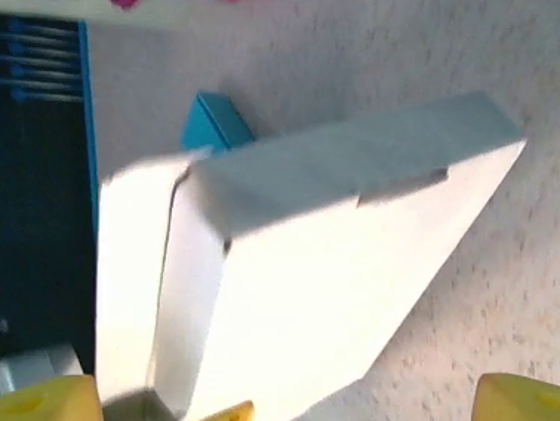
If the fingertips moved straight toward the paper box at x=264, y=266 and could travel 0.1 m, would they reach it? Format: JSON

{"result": true}

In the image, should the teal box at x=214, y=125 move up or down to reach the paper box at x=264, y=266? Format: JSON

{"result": "down"}

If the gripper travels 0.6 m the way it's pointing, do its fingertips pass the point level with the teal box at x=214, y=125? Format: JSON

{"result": true}

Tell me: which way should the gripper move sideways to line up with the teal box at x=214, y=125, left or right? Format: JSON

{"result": "left"}

